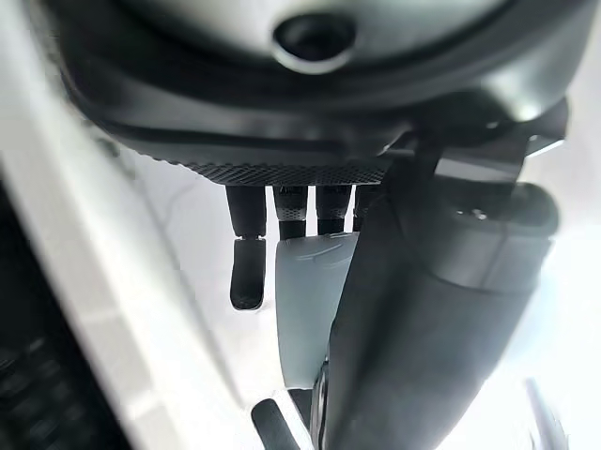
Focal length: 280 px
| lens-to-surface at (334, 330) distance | 8 centimeters |
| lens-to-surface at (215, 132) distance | 5 centimeters |
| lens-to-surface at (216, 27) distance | 4 centimeters |
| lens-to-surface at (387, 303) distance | 6 centimeters |
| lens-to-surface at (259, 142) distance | 5 centimeters |
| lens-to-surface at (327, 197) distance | 15 centimeters |
